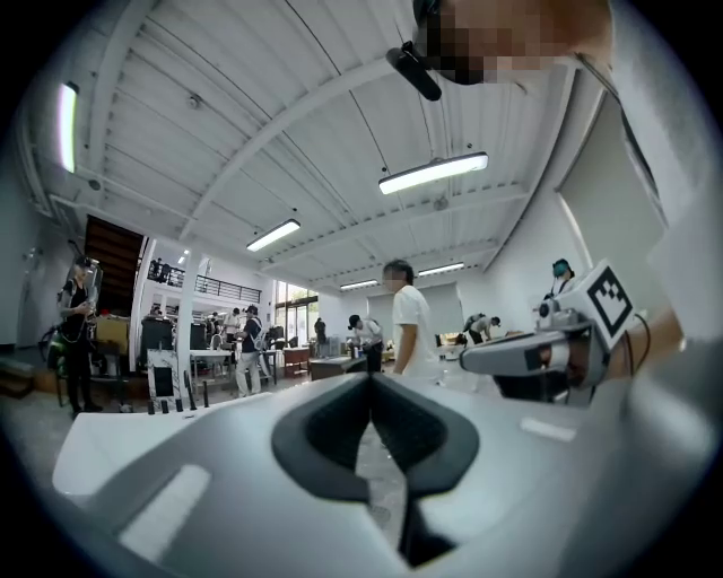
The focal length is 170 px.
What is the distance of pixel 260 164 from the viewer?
1.430 metres

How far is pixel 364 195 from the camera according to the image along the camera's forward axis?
2.135 m

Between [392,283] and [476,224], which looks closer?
[392,283]

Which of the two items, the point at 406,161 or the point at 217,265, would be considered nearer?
the point at 406,161

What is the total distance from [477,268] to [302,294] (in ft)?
17.673

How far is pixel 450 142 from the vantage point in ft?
4.447

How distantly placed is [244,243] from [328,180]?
2.221 metres

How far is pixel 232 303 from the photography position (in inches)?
187.69

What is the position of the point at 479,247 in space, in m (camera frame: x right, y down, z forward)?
(2.615, -0.938, 3.518)

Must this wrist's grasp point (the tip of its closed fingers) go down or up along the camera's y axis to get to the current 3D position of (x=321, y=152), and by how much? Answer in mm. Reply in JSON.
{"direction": "up", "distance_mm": 1442}

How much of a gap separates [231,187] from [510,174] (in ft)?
11.915

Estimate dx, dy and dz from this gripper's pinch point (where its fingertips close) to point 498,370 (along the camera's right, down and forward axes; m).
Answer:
(0.122, 0.029, 0.024)

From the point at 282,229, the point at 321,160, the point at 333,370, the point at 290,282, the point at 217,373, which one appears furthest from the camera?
the point at 290,282

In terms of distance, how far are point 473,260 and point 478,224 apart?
1606 millimetres

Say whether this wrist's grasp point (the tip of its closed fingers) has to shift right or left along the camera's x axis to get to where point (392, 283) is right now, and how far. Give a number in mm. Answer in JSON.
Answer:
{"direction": "right", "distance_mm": 181}

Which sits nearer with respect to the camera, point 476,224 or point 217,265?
point 476,224

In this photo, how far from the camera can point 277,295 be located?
537.0cm

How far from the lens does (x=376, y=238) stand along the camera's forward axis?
325.3cm

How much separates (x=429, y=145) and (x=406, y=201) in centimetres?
92.5

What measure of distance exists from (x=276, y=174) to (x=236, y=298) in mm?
4899

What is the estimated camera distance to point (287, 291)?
17.215 feet

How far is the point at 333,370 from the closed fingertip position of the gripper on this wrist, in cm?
200.6

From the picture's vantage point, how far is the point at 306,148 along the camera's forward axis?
4.503ft

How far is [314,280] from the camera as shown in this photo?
191.79 inches

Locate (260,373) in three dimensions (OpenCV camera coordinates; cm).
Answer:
(-237.2, 189.6, 319.3)

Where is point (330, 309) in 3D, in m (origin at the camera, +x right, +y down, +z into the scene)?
(-1.165, 0.697, 5.282)

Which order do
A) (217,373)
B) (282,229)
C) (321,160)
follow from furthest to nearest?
(217,373) > (282,229) > (321,160)
